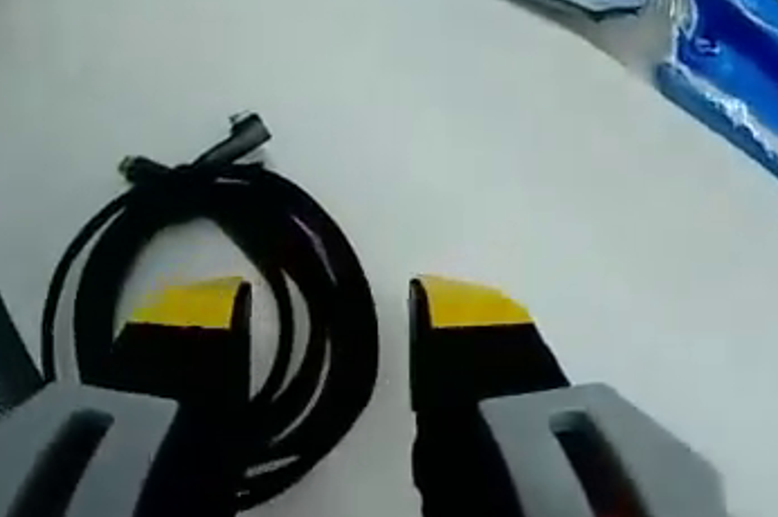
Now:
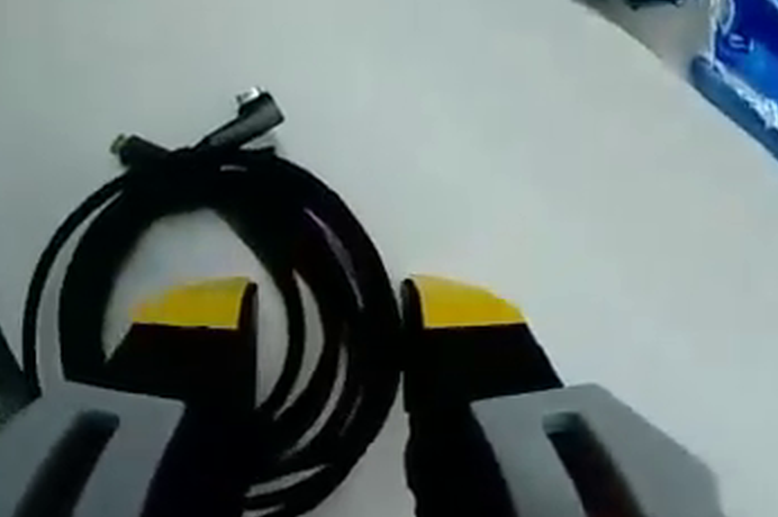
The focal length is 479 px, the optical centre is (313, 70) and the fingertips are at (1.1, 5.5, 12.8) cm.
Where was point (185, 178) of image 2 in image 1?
[184, 192]
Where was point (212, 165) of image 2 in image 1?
[208, 179]
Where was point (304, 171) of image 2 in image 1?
[290, 182]
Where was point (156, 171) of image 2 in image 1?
[157, 187]
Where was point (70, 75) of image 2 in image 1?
[78, 103]
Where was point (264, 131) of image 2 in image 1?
[253, 148]
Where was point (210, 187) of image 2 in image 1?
[206, 199]
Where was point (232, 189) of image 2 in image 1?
[227, 200]
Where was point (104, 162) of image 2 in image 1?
[113, 182]
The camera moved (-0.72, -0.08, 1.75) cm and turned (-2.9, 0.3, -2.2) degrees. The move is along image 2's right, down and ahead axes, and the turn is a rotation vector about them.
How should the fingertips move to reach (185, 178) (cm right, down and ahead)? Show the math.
Match in image 1: (184, 192)
Lens distortion: too large to triangulate
Depth ~ 13.6 cm
Right of the camera ~ -3.8 cm
Down from the camera ~ 3.2 cm
Offset = (right, down, depth) - fingertips = (-3.8, 3.2, 13.6) - (1.1, 5.5, 12.8) = (-4.9, -2.3, 0.8) cm
If I closed now, would that point be between the fingertips? no
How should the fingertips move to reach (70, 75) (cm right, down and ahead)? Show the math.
Match in image 1: (78, 103)
Lens distortion: too large to triangulate
Depth ~ 17.7 cm
Right of the camera ~ -9.9 cm
Down from the camera ~ 0.2 cm
Offset = (right, down, depth) - fingertips = (-9.9, 0.2, 17.7) - (1.1, 5.5, 12.8) = (-11.0, -5.3, 4.9) cm
If I closed now, would that point be between the fingertips? no
